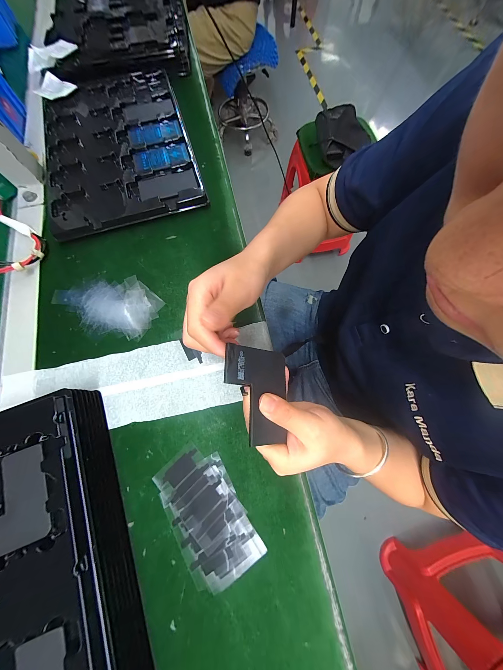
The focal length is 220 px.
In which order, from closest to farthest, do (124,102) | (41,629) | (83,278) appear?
(41,629) < (83,278) < (124,102)

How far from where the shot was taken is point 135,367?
27.4 centimetres

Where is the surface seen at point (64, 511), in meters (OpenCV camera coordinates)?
(-0.162, 0.152, 0.187)

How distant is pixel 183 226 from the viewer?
0.327 m

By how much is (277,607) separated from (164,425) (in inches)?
8.14

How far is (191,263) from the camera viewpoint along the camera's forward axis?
0.312 metres

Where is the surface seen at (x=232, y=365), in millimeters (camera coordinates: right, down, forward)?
(-15, 25, 171)

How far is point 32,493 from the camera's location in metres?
0.190

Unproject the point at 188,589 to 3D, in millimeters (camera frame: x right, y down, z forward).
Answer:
(-62, 250, 212)

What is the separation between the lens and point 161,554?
22.1cm

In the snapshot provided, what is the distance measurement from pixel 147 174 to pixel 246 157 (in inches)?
51.68

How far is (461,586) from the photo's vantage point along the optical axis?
0.864m

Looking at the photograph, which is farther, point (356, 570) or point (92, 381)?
point (356, 570)

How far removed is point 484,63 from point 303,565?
44.5 centimetres

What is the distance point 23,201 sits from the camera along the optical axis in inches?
13.35

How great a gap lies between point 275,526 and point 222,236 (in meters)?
0.371

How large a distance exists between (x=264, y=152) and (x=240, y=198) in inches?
11.27

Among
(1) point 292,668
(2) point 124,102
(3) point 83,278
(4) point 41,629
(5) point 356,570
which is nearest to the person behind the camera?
(4) point 41,629

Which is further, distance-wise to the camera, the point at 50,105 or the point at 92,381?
the point at 50,105

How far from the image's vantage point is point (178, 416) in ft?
0.841

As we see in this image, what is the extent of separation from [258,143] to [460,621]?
211.8 centimetres

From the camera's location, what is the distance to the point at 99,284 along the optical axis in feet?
0.994

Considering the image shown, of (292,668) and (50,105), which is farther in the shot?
(50,105)
